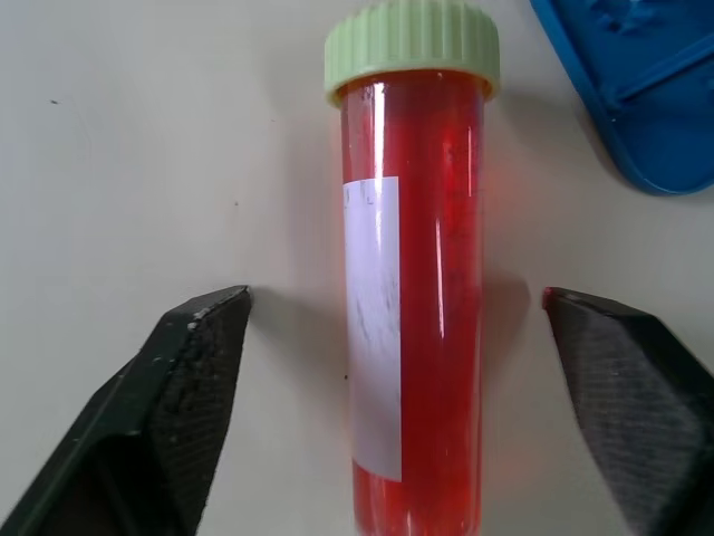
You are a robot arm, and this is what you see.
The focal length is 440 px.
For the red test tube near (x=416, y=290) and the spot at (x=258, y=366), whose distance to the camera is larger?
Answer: The spot at (x=258, y=366).
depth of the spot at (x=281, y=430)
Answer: 4.0 in.
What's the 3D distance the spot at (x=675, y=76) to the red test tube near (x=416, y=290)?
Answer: 3.4 in.
